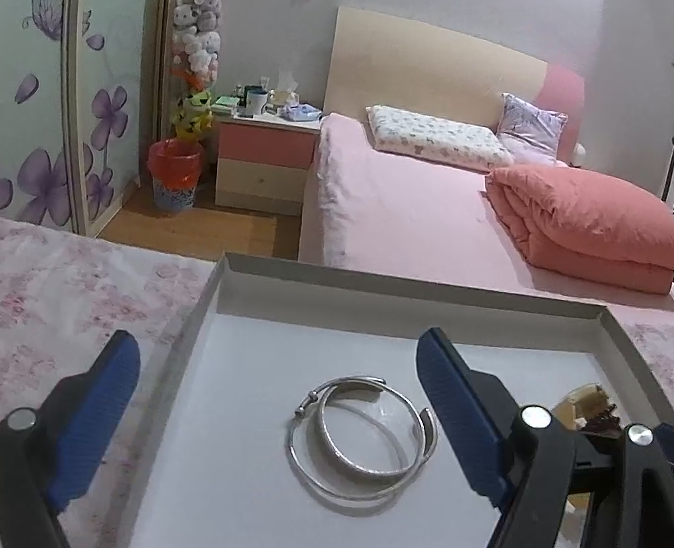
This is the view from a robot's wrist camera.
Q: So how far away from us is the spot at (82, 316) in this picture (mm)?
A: 226
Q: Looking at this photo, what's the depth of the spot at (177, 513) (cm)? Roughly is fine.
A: 15
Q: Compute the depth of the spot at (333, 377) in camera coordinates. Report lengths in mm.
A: 238
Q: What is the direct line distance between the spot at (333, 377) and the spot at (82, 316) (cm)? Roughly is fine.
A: 16
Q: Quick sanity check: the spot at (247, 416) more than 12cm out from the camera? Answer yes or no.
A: yes
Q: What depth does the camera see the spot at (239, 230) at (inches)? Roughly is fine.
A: 69
